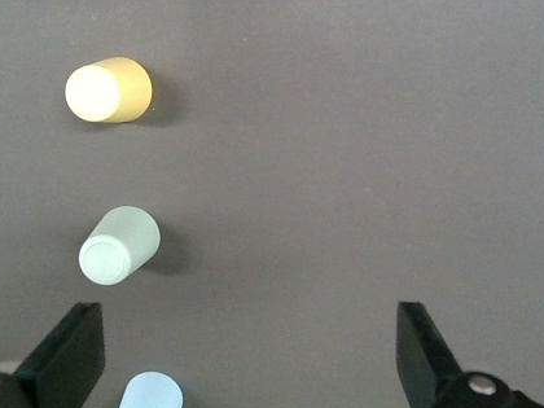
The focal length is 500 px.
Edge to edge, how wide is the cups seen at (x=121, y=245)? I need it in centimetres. 6.4 centimetres
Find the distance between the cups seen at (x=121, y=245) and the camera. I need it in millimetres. 526 millimetres
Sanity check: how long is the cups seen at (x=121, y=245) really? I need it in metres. 0.103 metres
